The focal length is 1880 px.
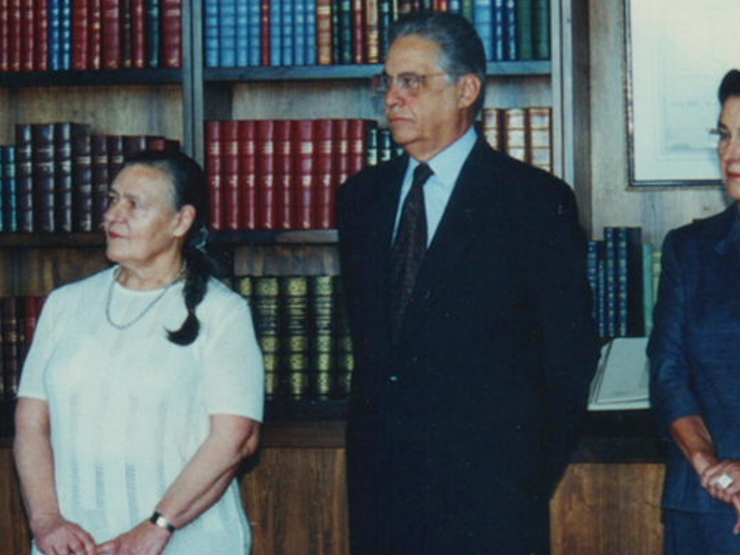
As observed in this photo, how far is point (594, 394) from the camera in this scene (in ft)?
13.9

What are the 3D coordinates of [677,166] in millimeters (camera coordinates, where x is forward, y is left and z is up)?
(5058, -822, 296)

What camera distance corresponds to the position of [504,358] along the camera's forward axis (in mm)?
3249

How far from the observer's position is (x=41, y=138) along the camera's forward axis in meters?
4.82

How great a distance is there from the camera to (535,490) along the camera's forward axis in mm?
3256

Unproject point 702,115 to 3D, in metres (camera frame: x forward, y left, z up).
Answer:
(5.06, -0.89, 0.43)

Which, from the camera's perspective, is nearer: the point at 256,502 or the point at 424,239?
the point at 424,239

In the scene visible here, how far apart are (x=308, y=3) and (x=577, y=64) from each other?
2.31 ft

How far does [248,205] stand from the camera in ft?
15.6

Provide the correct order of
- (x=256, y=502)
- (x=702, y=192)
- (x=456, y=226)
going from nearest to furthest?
(x=456, y=226), (x=256, y=502), (x=702, y=192)

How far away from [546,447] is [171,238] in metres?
0.78

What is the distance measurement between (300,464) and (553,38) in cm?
132

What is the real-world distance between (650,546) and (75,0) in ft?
6.74

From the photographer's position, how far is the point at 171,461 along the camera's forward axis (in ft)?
11.1

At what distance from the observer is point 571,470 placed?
13.1 feet

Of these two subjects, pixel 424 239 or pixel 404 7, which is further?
pixel 404 7

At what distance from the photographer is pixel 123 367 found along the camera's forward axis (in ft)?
11.1

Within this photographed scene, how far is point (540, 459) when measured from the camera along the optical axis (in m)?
3.28

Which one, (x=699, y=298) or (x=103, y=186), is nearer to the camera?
(x=699, y=298)

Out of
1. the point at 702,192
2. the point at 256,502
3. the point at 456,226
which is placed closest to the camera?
the point at 456,226

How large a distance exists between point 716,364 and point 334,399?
1.36 metres

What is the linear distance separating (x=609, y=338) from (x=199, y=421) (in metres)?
1.58

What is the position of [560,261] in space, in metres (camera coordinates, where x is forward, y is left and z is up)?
(3.28, -0.33, 0.03)
